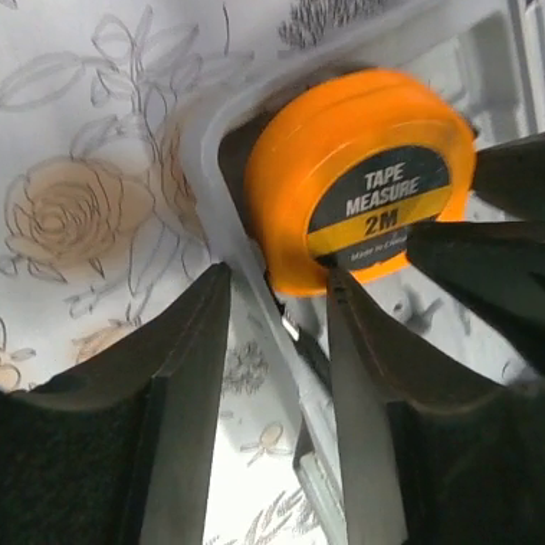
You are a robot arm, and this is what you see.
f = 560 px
If the photo were rotated 360 degrees, which side would the tape measure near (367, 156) end up on, left or right? right
Would the tape measure be on the right or left hand side of a person looking over the camera's shoulder? right
